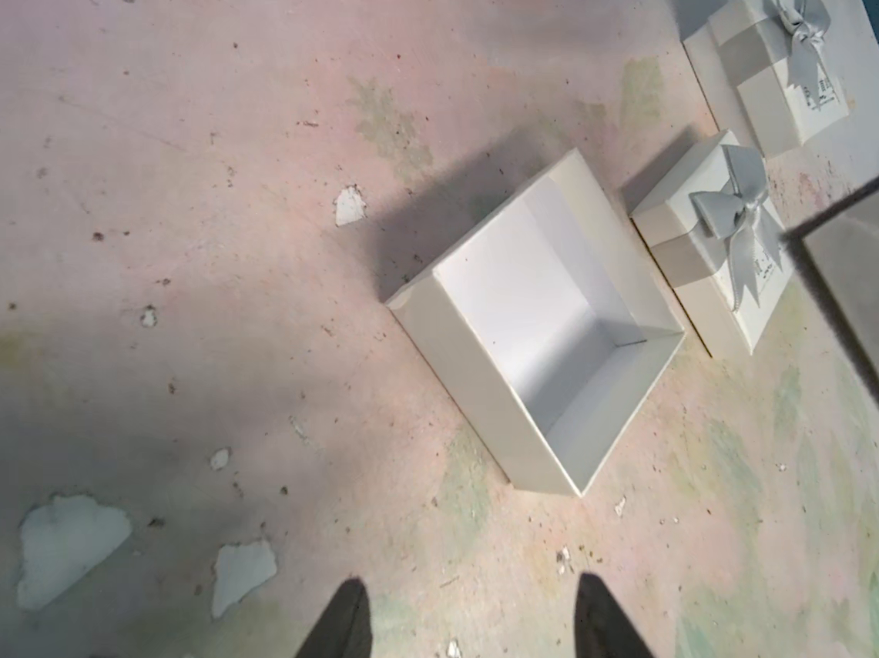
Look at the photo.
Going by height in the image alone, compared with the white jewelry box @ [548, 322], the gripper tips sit lower.
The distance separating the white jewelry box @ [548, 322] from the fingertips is 10.1 cm.
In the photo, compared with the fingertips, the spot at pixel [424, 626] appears lower.
